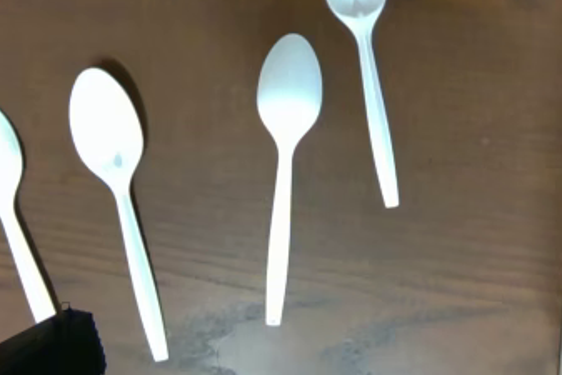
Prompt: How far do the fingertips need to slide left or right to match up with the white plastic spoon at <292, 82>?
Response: It comes to 0.030 m to the left.

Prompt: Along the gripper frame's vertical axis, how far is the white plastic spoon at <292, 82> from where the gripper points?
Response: You'd move 0.031 m down.

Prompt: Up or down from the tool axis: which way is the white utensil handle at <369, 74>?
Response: Go down.

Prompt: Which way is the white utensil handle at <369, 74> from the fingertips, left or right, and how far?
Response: Something like 0.014 m to the right.

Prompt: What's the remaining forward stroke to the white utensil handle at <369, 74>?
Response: 0.237 m forward.

